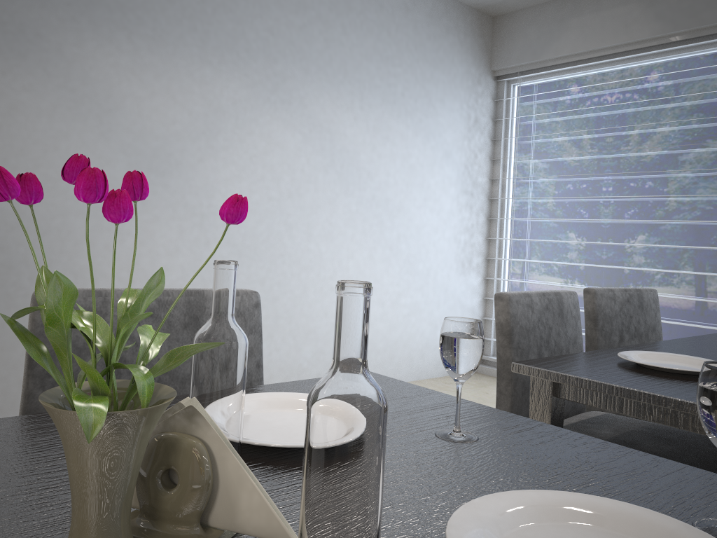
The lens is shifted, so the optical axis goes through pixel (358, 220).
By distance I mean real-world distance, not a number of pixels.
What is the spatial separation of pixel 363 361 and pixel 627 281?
370 centimetres

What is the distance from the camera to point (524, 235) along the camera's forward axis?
168 inches

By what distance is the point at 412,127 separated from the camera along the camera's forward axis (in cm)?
386

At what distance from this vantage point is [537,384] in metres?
1.23

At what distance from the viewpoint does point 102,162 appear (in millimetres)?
2629

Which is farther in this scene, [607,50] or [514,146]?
[514,146]

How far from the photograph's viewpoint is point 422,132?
12.9 ft

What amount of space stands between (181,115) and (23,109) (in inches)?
25.9

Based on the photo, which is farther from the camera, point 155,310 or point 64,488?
point 155,310

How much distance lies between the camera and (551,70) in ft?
13.3

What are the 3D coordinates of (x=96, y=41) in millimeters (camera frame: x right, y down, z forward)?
(-1101, -752, 2607)

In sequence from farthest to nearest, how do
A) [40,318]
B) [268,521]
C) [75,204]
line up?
[75,204] → [40,318] → [268,521]

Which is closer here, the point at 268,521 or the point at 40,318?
the point at 268,521

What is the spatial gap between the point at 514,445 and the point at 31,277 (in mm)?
2282

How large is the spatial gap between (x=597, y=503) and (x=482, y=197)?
388 cm

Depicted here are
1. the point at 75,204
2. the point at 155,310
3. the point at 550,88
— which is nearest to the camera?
the point at 155,310

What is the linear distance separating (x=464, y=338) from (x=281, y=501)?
286 mm

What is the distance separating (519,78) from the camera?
4337 mm

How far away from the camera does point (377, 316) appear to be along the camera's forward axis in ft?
12.1

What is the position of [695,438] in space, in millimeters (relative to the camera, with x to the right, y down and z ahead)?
(759, 491, 1395)

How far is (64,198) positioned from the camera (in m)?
2.53

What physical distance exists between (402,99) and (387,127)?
0.74ft

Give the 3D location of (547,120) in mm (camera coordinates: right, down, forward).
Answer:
(1279, -674, 4196)
